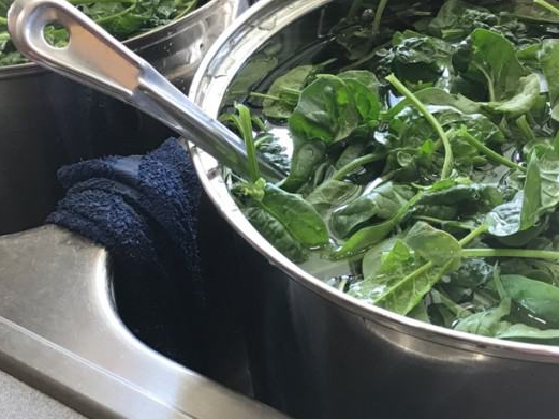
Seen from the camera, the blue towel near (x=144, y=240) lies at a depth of 79.1 centimeters.
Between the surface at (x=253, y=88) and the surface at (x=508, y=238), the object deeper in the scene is the surface at (x=253, y=88).
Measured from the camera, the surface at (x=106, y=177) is 80.4 centimeters away.
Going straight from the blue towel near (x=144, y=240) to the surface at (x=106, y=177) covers 4.1 centimeters.
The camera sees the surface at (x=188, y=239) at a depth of 81.8 centimeters.
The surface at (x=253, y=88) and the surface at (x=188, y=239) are 9.0 centimeters apart.
